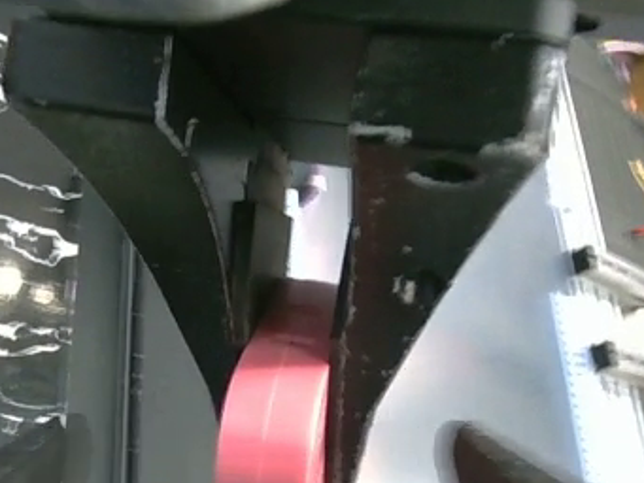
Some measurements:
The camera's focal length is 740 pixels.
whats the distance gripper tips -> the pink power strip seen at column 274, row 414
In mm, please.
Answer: 23
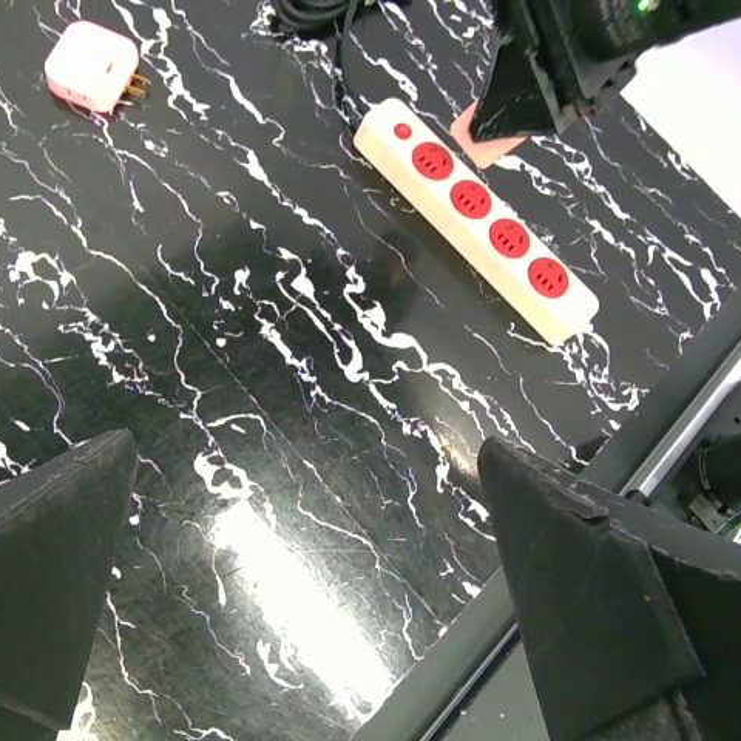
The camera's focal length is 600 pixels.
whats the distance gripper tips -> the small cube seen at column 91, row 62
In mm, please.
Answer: 440
